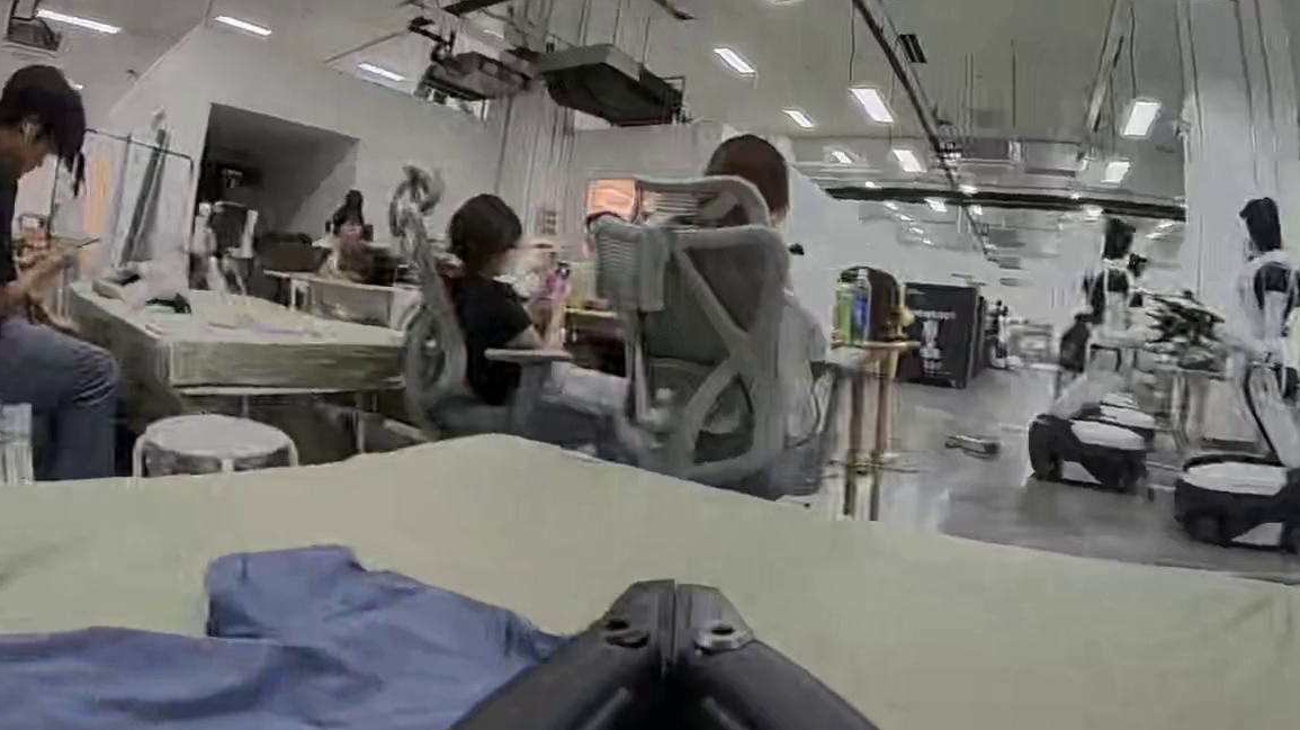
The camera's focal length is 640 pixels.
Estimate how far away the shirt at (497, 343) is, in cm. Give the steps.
Physical size ≈ 36.3 cm
Opposite edges: (486, 277), (508, 400)
Apparent size = sqrt((508 - 486)^2 + (400 - 277)^2) = 125 px
Distance = focal length * physical size / apparent size = 640 * 36.3 / 125 = 185.9 cm
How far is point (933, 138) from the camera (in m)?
7.620
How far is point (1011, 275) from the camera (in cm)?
682.9
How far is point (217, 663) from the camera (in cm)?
35.6
